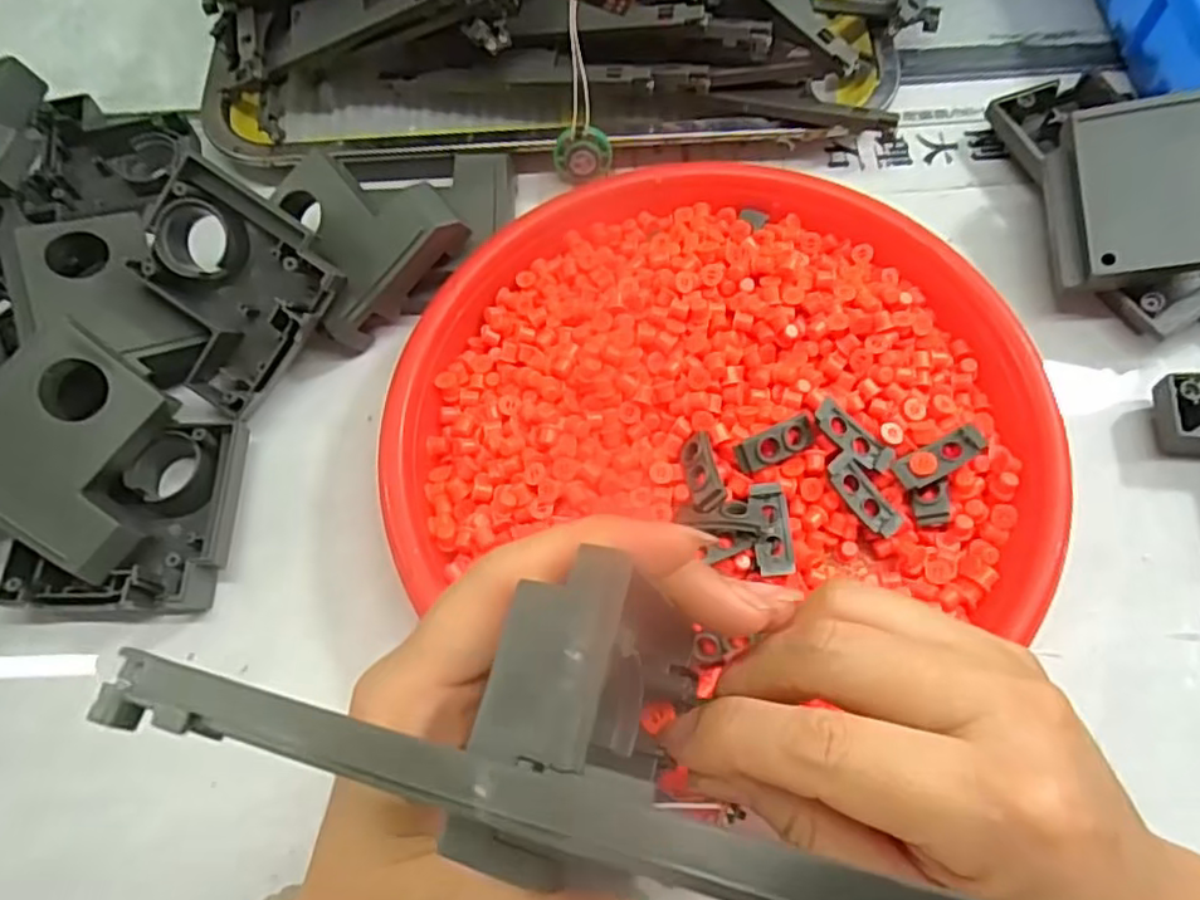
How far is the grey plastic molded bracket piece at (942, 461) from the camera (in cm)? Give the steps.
Edges: (897, 480), (984, 437)
Actual span ~ 3.7 cm
Apparent span = sqrt((984 - 897)**2 + (480 - 437)**2) = 97 px
Focal length ~ 760 px
Depth = focal length * actual span / apparent span = 760 * 3.7 / 97 = 29.0 cm
